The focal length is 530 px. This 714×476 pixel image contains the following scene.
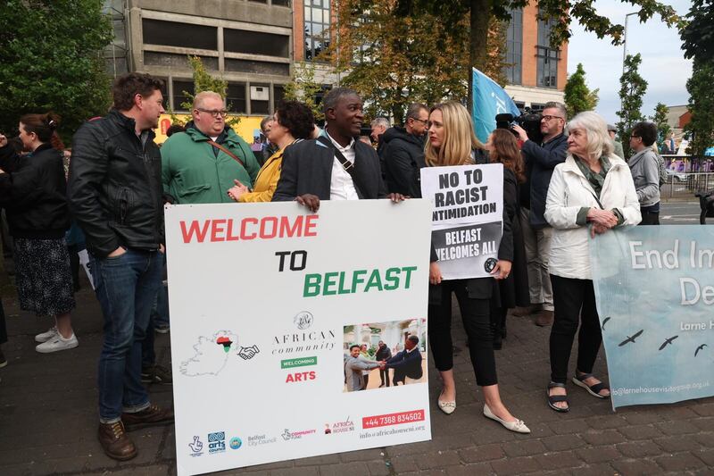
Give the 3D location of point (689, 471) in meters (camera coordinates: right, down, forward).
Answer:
(1.86, 1.31, 2.97)

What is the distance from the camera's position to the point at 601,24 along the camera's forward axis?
9.48 metres

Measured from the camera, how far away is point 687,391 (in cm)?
376

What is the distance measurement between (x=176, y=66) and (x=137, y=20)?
341cm

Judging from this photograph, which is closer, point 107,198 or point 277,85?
point 107,198

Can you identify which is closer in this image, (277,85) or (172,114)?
(172,114)

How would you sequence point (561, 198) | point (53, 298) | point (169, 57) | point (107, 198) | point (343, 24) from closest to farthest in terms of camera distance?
point (107, 198) → point (561, 198) → point (53, 298) → point (343, 24) → point (169, 57)

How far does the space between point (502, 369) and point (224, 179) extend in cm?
279

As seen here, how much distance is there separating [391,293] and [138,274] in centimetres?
152

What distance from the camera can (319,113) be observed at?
1075 inches

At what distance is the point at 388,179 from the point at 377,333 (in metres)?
1.98

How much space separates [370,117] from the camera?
1995 cm

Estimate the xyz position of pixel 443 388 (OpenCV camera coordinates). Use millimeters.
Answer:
(613, 1073, 3773)

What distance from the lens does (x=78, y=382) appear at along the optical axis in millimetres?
4215

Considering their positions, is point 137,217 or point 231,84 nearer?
point 137,217

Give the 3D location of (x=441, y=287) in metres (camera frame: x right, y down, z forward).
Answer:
(0.56, 0.33, 3.54)

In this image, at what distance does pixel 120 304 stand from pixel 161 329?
251 cm

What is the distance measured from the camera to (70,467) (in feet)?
9.78

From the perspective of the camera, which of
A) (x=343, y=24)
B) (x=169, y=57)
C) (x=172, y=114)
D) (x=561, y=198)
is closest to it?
(x=561, y=198)

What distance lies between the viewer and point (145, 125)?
3287 mm

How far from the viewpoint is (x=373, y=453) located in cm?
313

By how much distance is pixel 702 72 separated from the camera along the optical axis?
2380cm

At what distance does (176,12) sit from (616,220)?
120 feet
